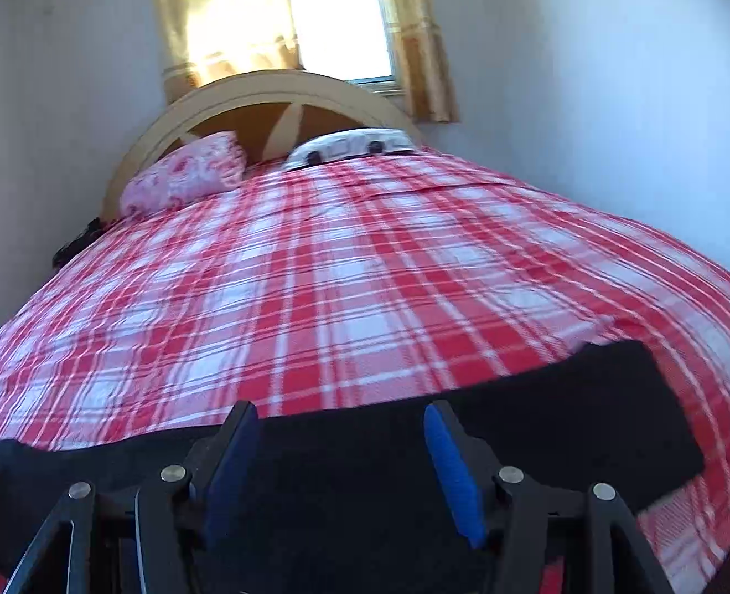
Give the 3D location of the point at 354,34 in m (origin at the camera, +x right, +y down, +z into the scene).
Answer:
(-0.025, -1.511, 1.524)

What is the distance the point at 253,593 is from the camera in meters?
0.120

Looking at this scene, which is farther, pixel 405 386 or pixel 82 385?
pixel 82 385

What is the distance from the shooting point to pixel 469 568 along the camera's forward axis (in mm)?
121

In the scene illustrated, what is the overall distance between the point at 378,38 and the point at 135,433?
2133 mm

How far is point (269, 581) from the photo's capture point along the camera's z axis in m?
0.127

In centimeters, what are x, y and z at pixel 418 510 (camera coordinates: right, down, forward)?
(3.0, 11.1, 15.1)

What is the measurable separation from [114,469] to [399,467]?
23.2cm

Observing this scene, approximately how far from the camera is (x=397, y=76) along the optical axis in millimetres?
1657

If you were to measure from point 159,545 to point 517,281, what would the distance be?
41.4 centimetres

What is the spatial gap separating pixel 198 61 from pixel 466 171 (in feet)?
4.995

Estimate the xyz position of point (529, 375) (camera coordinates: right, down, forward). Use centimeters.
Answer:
(10.7, 4.8, 19.5)

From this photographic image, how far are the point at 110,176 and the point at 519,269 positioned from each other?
213.0 cm

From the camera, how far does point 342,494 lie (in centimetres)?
16.3

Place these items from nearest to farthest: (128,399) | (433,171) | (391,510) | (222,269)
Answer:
(391,510) < (128,399) < (222,269) < (433,171)

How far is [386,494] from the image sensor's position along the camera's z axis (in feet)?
0.525

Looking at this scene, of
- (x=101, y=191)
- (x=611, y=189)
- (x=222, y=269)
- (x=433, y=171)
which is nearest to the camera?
(x=222, y=269)

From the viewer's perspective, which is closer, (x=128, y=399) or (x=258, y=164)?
(x=128, y=399)

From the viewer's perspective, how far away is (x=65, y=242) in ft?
5.082

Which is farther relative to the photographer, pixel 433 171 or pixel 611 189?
pixel 611 189

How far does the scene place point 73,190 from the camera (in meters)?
1.446

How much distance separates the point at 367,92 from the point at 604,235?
1562 mm

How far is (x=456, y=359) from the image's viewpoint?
25.5 centimetres
